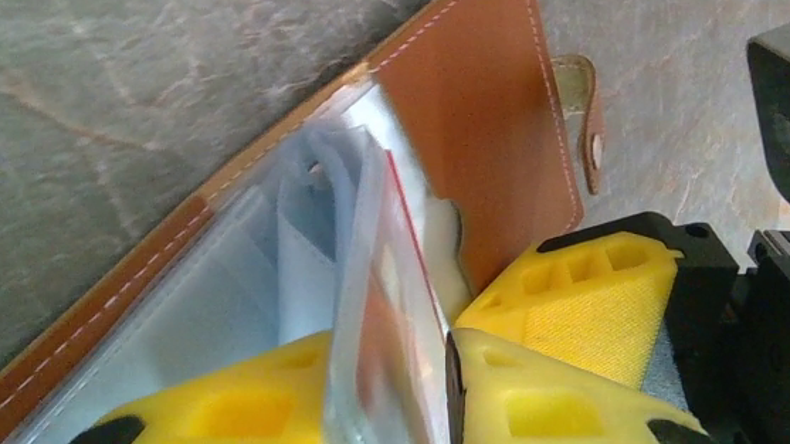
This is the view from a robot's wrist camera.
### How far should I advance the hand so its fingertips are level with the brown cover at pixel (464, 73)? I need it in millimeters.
67 mm

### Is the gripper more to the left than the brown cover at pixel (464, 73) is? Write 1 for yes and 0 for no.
1

